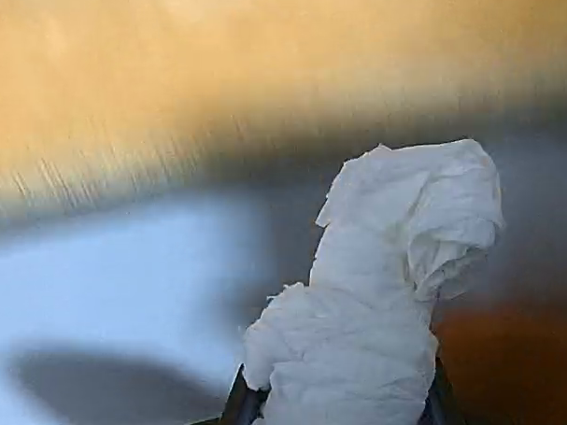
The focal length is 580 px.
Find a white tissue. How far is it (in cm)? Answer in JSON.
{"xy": [341, 349], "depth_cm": 9.9}
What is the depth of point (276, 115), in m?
0.165
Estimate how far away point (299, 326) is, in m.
0.103
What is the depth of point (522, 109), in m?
0.179
